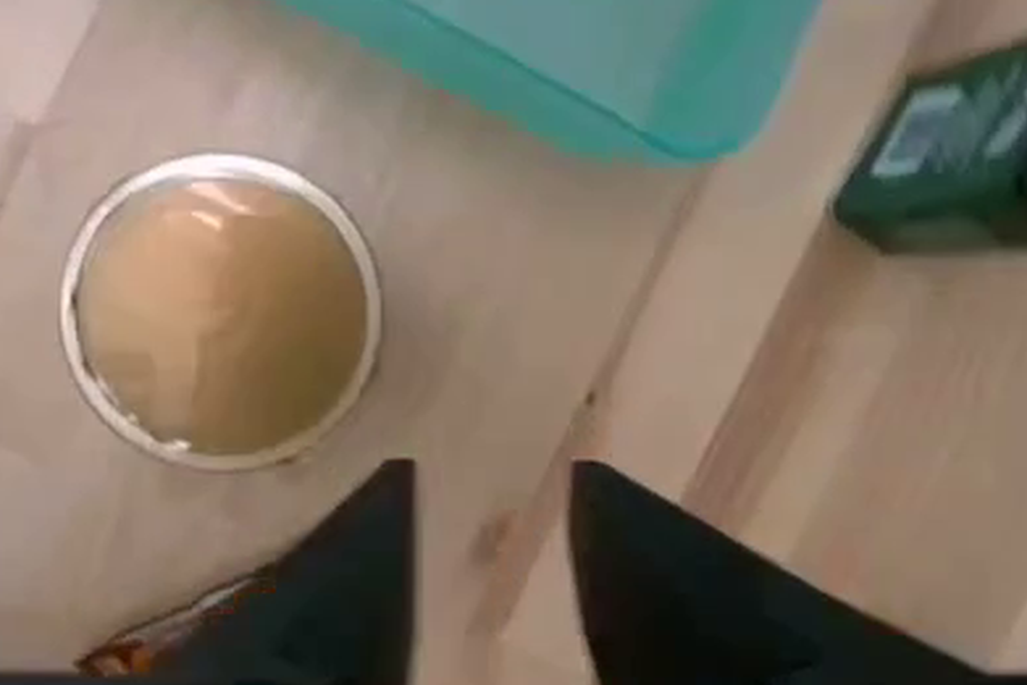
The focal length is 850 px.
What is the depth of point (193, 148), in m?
0.26
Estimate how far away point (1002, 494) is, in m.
0.30
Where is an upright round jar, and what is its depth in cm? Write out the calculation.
Pixel: (219, 311)
Edges: (61, 313), (382, 313)
Size in pixels = 382 - 61 = 321 px
True size: about 9.7 cm
Depth = focal length * true size / size in pixels = 850 * 9.7 / 321 = 25.7 cm
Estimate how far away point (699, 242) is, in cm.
28.0
